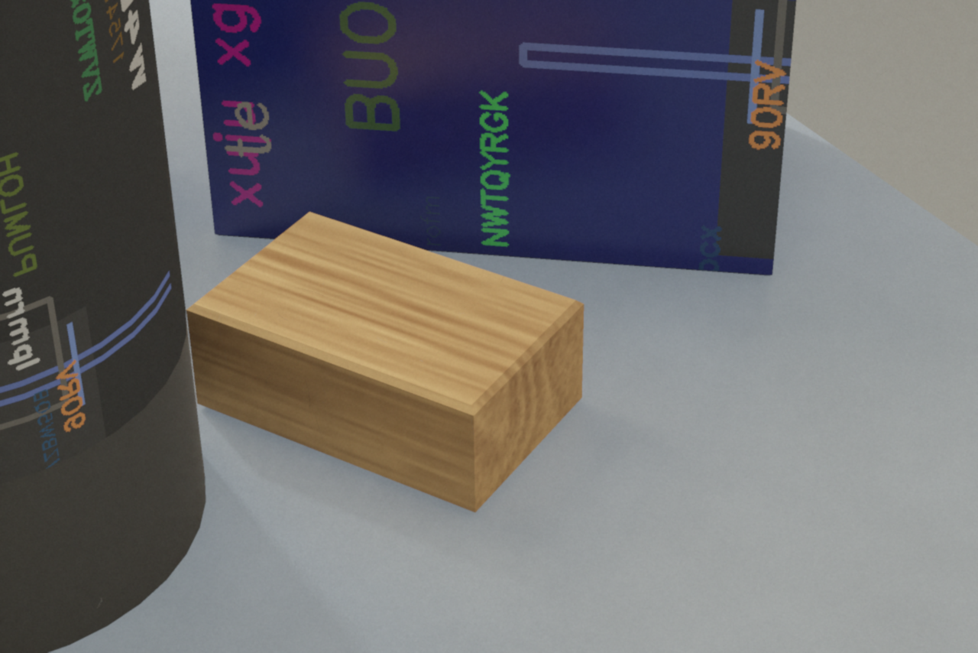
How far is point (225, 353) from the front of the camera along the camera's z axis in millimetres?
401

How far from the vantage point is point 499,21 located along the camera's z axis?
42.5 centimetres

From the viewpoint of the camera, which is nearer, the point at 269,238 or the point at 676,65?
the point at 676,65

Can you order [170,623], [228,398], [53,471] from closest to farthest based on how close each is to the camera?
[53,471], [170,623], [228,398]

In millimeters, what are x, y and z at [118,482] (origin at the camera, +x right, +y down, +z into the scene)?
(-64, 27, 350)

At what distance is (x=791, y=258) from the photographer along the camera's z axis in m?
0.458

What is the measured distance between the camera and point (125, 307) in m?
0.336

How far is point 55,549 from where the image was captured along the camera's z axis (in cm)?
34.6

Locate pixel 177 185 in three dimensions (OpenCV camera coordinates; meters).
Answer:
(-0.075, -0.034, 0.487)

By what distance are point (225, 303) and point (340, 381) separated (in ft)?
0.103

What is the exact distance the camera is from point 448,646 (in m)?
0.358

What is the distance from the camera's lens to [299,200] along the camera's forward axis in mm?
458

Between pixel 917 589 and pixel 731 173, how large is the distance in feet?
0.360

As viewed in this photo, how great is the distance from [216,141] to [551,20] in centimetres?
8.3

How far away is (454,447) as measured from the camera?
0.379 meters

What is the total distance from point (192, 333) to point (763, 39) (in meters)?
0.132

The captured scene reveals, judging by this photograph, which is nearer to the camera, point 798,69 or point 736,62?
point 736,62

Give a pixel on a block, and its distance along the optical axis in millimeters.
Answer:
(389, 357), 385 millimeters
